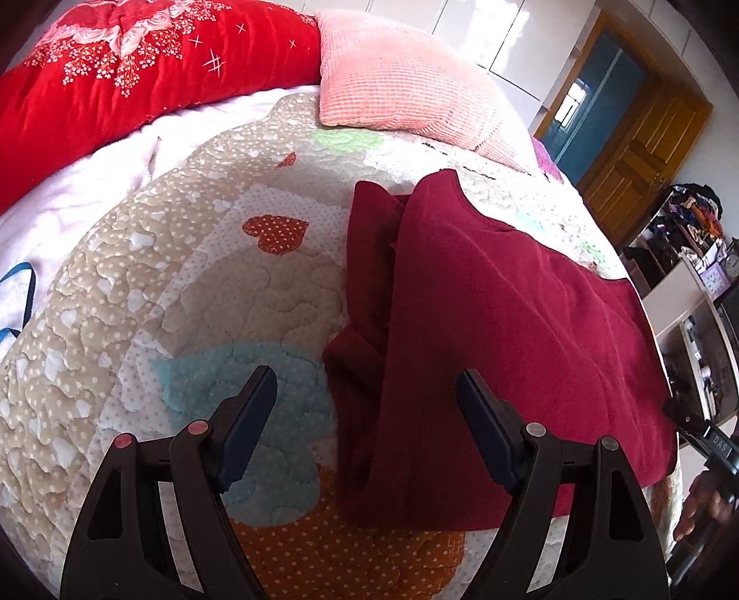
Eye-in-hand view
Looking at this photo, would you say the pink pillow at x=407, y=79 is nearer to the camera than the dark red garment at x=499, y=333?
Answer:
no
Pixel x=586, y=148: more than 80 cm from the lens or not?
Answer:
yes
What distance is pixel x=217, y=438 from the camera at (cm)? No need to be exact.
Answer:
roughly 7 cm
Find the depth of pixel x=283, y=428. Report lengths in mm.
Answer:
roughly 114 mm
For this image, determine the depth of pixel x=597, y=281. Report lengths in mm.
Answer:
roughly 239 mm
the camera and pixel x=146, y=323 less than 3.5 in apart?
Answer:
no
